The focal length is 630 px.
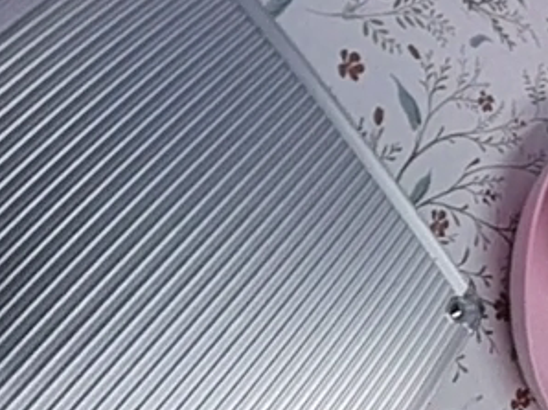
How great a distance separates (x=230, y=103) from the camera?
0.193 meters

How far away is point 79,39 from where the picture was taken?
0.555 ft

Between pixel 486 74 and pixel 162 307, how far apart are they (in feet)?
0.888

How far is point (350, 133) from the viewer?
0.219m

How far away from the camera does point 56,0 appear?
6.54 inches

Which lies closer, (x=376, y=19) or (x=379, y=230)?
(x=379, y=230)

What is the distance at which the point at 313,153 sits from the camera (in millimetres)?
209

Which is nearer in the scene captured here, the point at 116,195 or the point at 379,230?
the point at 116,195

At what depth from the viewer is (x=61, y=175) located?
0.163 meters

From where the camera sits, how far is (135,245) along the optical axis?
0.173m

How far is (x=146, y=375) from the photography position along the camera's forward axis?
0.170 metres

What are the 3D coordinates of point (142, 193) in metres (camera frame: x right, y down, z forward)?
(-0.037, -0.003, 0.175)

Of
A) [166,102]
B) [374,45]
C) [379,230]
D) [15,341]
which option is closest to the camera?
[15,341]

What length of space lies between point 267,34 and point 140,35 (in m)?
0.045

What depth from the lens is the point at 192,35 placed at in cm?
18.8

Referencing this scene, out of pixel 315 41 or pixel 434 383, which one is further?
pixel 315 41

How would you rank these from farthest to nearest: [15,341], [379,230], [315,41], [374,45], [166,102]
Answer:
[374,45] > [315,41] > [379,230] > [166,102] > [15,341]

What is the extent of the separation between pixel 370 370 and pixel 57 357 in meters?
0.109

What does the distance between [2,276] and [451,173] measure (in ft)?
0.824

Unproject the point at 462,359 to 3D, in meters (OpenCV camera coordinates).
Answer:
(0.104, 0.085, 0.328)

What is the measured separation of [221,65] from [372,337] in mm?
106

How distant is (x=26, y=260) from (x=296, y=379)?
3.69 inches

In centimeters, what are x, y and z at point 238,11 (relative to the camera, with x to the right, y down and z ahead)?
(-1.2, -6.3, 19.8)
